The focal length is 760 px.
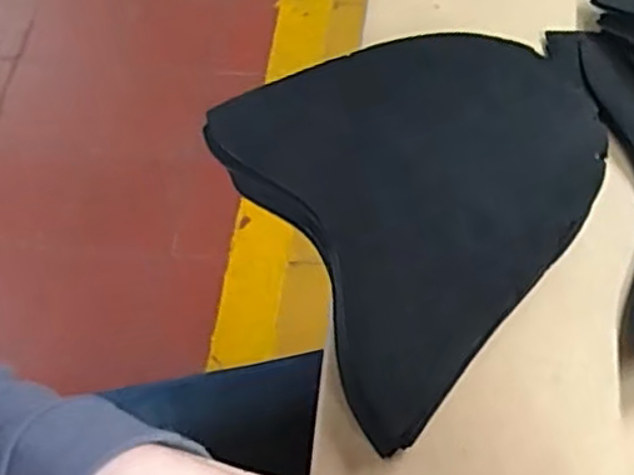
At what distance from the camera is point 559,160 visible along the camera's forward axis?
45.5 centimetres

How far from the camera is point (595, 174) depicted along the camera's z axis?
458mm

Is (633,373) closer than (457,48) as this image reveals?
Yes

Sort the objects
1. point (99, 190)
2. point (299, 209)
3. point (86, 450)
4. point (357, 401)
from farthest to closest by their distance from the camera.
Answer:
1. point (99, 190)
2. point (299, 209)
3. point (357, 401)
4. point (86, 450)

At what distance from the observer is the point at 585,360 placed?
45.4 centimetres

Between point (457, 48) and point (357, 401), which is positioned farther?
point (457, 48)

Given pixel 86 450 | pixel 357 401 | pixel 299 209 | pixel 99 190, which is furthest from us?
pixel 99 190

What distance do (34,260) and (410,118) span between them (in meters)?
1.085

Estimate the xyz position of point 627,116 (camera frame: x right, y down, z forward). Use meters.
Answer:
(0.220, -0.086, 0.514)

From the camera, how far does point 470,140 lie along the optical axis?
18.64 inches

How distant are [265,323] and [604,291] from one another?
3.025 feet

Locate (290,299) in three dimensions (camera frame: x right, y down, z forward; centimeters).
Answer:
(-3.8, 10.4, 133.6)

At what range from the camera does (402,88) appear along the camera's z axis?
0.502 meters

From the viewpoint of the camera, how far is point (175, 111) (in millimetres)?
1491

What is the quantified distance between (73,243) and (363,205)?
1.039 m

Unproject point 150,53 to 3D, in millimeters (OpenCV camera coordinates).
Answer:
(-318, -366, 1545)

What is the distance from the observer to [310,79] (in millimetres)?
526

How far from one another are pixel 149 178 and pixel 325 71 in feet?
3.172

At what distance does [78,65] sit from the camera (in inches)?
60.80

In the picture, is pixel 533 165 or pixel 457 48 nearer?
pixel 533 165

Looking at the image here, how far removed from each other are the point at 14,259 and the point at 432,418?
1.145 metres

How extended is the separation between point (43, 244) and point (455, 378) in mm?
1135

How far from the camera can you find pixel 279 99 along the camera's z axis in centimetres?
52.7
